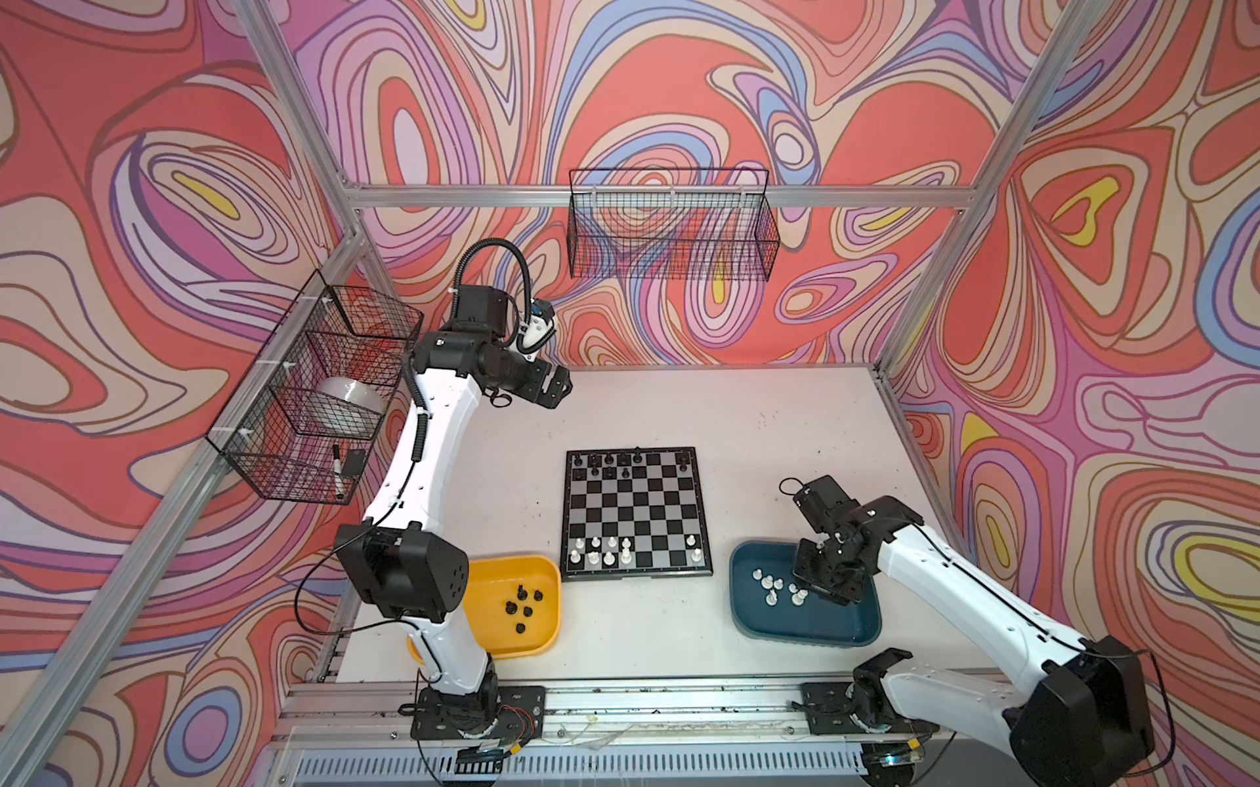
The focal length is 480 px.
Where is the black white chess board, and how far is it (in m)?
(629, 513), 0.956 m
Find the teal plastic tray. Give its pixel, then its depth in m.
(766, 607), 0.857 m
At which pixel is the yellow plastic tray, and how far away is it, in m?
(514, 603), 0.850 m
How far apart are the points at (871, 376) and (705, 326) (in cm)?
45.9
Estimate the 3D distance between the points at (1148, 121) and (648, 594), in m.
0.994
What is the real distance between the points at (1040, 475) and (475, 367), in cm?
89.6
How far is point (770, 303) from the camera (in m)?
1.153
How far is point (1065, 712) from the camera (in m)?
0.386
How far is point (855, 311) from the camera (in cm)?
116.5
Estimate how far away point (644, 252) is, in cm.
104.4
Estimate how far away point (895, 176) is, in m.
0.926
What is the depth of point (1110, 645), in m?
0.421
